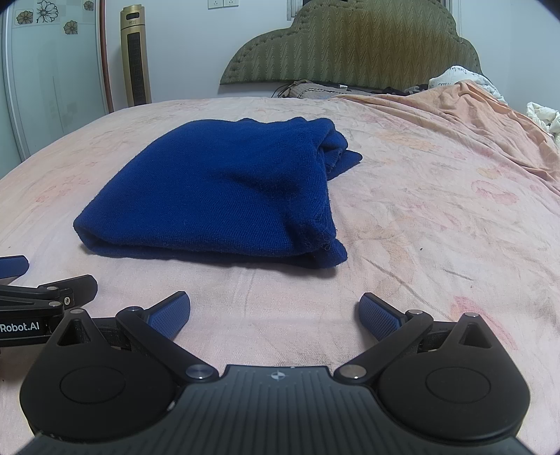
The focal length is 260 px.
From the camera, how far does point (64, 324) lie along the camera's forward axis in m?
0.06

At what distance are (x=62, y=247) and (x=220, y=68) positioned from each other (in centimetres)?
144.0

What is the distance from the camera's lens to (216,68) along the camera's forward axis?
1238 mm

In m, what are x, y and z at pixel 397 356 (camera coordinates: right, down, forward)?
(0.034, 0.035, 0.063)

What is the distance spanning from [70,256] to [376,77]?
1.67m

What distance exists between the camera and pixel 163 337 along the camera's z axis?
7.0cm

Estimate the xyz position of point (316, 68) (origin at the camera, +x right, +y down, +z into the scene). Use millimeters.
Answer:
(226, -943, 1252)

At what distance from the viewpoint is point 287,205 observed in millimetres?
166

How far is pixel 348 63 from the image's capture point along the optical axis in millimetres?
1230

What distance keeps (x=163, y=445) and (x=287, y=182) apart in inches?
6.28

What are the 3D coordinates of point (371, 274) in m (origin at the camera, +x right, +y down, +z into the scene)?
(0.062, 0.026, 0.161)

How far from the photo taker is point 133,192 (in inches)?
7.26

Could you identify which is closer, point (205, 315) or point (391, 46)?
point (205, 315)

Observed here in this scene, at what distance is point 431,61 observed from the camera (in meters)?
1.18

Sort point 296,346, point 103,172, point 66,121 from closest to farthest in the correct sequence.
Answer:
point 296,346, point 103,172, point 66,121

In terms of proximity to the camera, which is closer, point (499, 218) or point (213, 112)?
point (499, 218)

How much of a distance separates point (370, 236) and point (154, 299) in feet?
0.52

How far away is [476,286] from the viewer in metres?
0.14

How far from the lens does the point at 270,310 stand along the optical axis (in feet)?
0.46

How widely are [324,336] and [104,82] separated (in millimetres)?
1775

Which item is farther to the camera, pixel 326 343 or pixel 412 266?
pixel 412 266

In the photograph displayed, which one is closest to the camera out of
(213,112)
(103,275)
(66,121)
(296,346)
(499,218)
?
(296,346)

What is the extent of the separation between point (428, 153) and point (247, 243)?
34.1cm
